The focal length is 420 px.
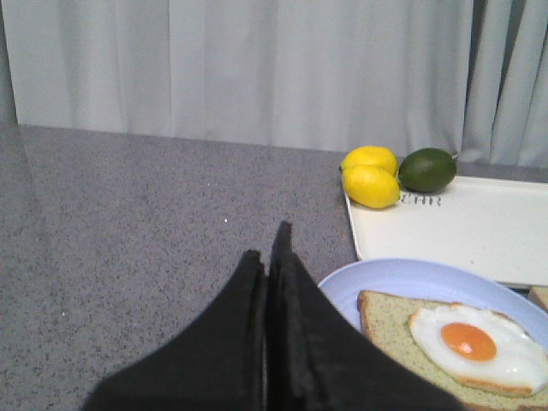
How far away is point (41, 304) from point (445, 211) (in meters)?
0.492

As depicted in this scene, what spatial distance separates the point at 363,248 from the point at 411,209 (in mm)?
132

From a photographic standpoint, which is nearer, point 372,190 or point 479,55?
point 372,190

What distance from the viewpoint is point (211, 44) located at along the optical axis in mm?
693

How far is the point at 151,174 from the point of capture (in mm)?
634

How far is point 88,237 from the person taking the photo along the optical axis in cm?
48.1

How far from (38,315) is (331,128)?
1.768 ft

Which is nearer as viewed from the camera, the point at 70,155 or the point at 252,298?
the point at 252,298

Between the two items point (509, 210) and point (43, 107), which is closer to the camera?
point (509, 210)

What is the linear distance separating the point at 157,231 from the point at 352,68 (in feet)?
1.377

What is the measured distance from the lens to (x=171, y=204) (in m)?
0.558

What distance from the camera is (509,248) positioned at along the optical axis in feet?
1.669

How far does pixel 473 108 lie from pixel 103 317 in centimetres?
64.7

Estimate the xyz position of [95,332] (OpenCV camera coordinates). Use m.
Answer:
(-0.152, 0.124, 0.360)

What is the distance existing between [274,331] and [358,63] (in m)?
0.658

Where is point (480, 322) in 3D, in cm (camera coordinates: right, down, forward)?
(17.1, 11.2, 35.1)

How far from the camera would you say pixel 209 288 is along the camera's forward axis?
1.368 feet

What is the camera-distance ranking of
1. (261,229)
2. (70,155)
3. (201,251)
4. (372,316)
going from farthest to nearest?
(70,155), (261,229), (201,251), (372,316)

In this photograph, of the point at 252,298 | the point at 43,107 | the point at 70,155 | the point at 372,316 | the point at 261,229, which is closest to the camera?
the point at 252,298

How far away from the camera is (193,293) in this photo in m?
0.410

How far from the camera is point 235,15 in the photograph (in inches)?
26.54

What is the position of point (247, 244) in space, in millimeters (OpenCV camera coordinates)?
(-32, 67, 487)

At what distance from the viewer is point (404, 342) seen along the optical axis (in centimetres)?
33.9
